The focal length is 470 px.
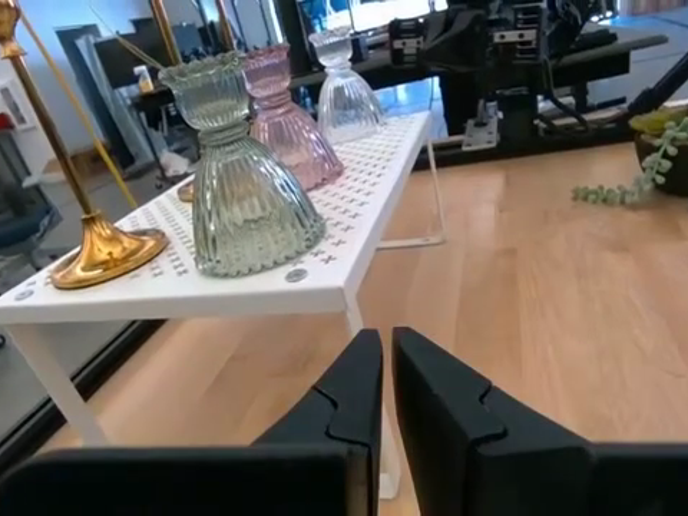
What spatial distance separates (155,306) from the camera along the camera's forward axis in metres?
0.215

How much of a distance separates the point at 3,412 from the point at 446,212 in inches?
85.48

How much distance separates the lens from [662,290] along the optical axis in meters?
0.344

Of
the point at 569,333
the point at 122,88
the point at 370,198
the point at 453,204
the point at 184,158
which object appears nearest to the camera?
the point at 370,198

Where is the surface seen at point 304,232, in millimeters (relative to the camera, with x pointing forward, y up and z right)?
(219, 12, -19)

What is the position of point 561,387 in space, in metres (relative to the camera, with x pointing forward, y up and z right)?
(0.284, -0.080, 0.133)

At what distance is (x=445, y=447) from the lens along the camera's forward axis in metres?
0.070

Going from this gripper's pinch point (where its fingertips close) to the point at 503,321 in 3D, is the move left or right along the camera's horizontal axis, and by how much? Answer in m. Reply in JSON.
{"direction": "right", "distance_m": 0.113}

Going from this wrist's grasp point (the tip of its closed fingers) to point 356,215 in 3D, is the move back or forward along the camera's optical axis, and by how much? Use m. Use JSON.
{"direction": "forward", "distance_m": 0.134}

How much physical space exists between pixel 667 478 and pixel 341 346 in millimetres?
344

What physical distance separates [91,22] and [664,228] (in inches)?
210.02

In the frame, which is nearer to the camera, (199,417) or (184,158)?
(199,417)

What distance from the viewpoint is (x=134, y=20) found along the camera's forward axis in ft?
14.685

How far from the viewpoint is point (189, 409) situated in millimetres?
348

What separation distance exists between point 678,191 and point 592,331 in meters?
0.235

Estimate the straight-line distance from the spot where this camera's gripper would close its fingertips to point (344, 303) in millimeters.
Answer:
77

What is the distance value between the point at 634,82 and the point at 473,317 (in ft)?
2.904

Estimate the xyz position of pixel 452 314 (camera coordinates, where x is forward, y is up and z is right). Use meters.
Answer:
(0.377, -0.046, 0.088)

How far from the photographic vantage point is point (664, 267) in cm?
36.7

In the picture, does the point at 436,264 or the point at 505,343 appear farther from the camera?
the point at 436,264

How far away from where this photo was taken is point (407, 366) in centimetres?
8.8

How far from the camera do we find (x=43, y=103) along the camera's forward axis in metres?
0.235

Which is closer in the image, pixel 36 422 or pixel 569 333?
pixel 569 333

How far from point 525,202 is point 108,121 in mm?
5255

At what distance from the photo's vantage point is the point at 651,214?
447 mm

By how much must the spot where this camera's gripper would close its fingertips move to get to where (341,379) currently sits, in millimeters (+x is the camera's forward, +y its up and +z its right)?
(-32, 0, -9)

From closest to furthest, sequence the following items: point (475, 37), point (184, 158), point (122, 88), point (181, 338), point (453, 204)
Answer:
point (181, 338) < point (475, 37) < point (453, 204) < point (122, 88) < point (184, 158)
